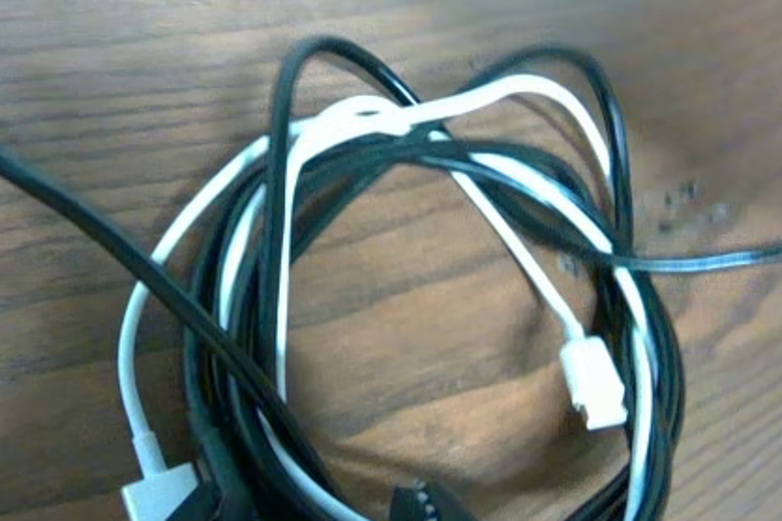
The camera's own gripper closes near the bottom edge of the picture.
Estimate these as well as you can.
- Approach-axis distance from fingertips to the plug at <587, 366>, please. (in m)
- 0.058 m forward.
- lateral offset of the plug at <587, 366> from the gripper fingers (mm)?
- My estimate is 66 mm to the right.
